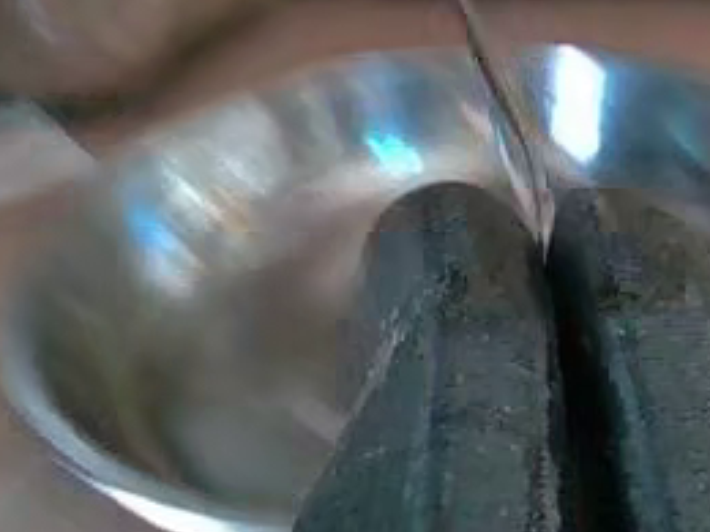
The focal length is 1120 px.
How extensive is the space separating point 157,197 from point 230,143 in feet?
0.07

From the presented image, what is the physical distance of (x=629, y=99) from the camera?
0.783 feet

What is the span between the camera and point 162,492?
6.43 inches

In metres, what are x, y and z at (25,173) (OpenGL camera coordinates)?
(-0.091, 0.026, -0.317)

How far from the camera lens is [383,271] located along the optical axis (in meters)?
0.09

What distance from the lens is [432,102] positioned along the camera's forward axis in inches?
9.95

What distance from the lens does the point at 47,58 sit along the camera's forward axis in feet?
1.04

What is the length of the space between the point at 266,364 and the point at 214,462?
28 millimetres

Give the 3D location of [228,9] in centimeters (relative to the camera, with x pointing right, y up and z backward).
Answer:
(-4.1, 8.3, -35.9)

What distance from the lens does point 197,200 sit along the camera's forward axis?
242 mm

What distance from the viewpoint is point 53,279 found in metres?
0.21

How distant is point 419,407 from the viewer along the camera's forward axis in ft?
0.21

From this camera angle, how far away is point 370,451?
6.5 centimetres

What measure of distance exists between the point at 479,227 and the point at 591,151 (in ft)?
0.56

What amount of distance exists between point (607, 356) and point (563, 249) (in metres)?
0.02

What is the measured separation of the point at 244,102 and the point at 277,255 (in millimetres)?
36

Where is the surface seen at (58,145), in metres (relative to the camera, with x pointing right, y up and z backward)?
(-0.085, 0.035, -0.327)
